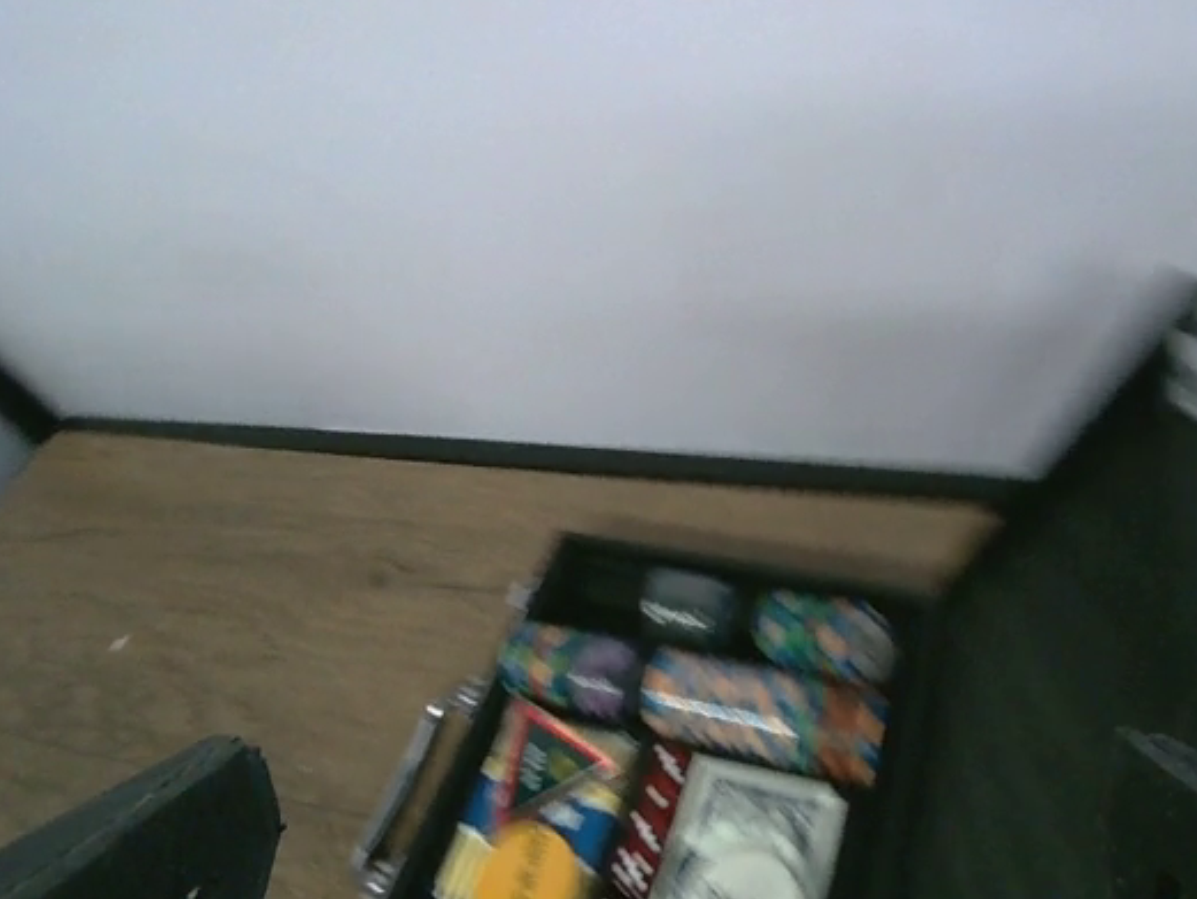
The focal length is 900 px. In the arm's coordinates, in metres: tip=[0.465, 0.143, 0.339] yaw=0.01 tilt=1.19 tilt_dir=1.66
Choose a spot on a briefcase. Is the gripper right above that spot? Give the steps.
Briefcase: at (917, 863)
Where the gripper would land: below the image
Error right in the image ≈ 0.033 m
Error up in the image ≈ 0.081 m
Image right, in the arm's axes = (cos(yaw), sin(yaw)) = (cos(0.01), sin(0.01)) = (1.000, 0.010)
Image up, in the arm's axes = (-sin(yaw), cos(yaw)) = (-0.010, 1.000)
Move = error right × image right + error up × image up = 0.033 × (1.000, 0.010) + 0.081 × (-0.010, 1.000) = (0.032, 0.081) m
Target = tip + move = (0.465, 0.143) + (0.032, 0.081) = (0.497, 0.224) m
Distance to move = √(0.032² + 0.081²) = 0.087 m
Lined up (within 0.02 m)? 0.087 ≥ 0.02, so no
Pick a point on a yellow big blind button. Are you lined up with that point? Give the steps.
Yellow big blind button: at (529, 874)
Where the gripper would land: below the image
Error right in the image ≈ -0.129 m
Error up in the image ≈ 0.092 m
Image right, in the arm's axes = (cos(yaw), sin(yaw)) = (cos(0.01), sin(0.01)) = (1.000, 0.010)
Image up, in the arm's axes = (-sin(yaw), cos(yaw)) = (-0.010, 1.000)
Move = error right × image right + error up × image up = -0.129 × (1.000, 0.010) + 0.092 × (-0.010, 1.000) = (-0.130, 0.091) m
Target = tip + move = (0.465, 0.143) + (-0.130, 0.091) = (0.335, 0.234) m
Distance to move = √((-0.130)² + 0.091²) = 0.159 m
Lined up (within 0.02 m)? 0.159 ≥ 0.02, so no
